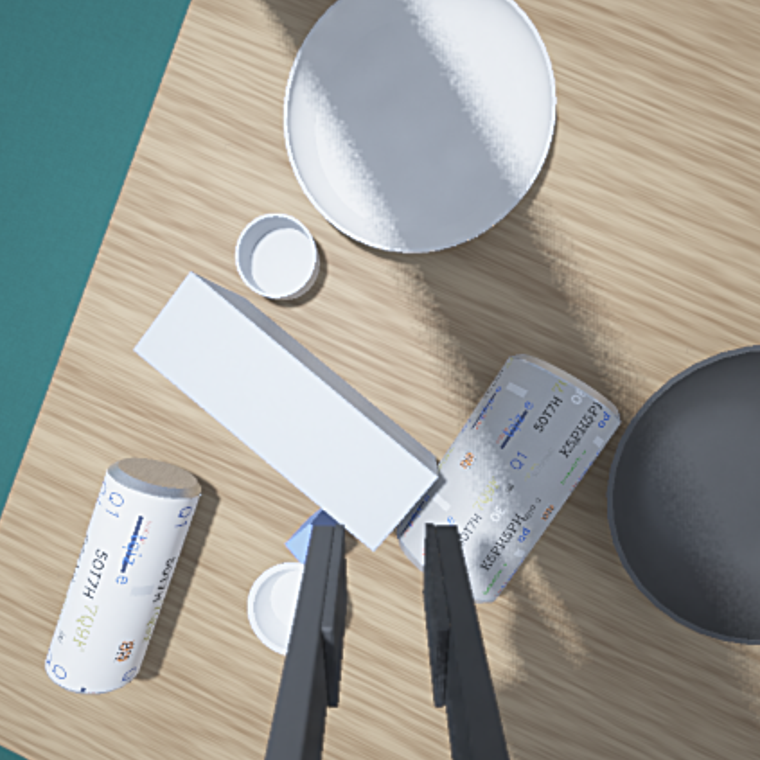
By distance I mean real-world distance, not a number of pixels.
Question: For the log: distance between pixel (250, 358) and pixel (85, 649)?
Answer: About 0.196 meters.

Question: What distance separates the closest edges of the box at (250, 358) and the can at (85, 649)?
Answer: About 0.056 meters.

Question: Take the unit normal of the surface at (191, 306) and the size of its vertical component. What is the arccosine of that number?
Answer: About 0°.

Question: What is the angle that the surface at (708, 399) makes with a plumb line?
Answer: About 57°.

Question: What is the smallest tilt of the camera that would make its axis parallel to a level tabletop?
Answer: About 85°.

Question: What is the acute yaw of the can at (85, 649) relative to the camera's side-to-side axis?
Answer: About 69°.

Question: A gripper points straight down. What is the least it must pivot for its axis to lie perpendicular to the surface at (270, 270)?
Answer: About 0°.

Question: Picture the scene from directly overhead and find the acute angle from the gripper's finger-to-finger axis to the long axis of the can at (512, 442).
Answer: About 57°.

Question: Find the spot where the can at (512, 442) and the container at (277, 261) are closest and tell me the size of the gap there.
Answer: About 0.120 meters.

